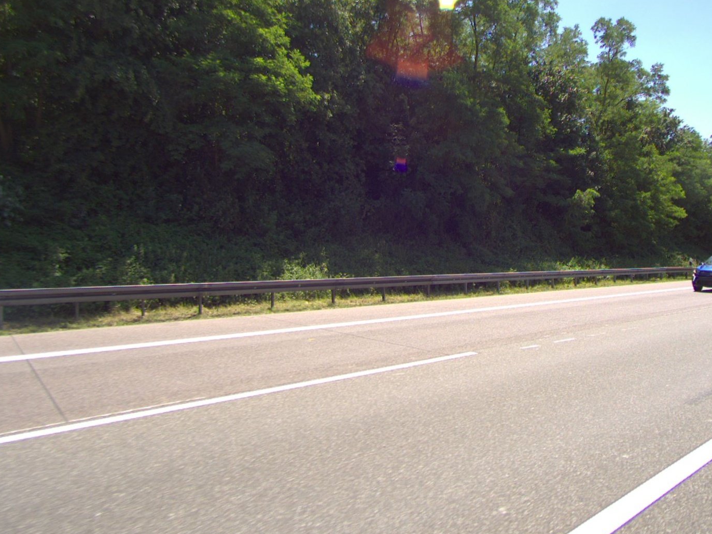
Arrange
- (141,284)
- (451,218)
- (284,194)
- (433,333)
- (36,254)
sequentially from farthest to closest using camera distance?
(451,218), (284,194), (36,254), (141,284), (433,333)

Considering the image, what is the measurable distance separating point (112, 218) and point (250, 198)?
4760mm

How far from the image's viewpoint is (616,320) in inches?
437

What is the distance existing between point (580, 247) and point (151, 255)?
26.6 metres

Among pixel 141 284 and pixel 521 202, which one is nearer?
pixel 141 284

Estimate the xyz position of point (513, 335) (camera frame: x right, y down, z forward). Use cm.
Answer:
(290, 121, 934)

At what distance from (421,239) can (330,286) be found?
10.0 meters

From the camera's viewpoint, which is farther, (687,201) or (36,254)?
(687,201)

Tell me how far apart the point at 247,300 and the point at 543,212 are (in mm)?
25803

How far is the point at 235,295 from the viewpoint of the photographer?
15.2 metres

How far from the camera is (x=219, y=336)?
9.91 m

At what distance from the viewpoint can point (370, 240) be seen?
2129cm

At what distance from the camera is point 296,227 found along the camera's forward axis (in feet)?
66.1

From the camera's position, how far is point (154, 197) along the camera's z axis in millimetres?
18476

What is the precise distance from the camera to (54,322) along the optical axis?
1158 cm

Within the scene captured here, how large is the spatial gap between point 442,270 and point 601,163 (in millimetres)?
19033

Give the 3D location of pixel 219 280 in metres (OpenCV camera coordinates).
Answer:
(-3.90, 0.37, 15.03)

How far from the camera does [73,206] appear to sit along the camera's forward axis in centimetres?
1586

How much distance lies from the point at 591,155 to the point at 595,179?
1562 mm

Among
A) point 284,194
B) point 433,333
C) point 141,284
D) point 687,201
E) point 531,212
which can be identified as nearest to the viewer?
point 433,333

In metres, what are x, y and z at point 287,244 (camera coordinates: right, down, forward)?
(-2.44, -0.77, 18.61)

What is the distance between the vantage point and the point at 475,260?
2426cm

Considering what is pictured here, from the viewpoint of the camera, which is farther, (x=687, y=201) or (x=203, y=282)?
(x=687, y=201)
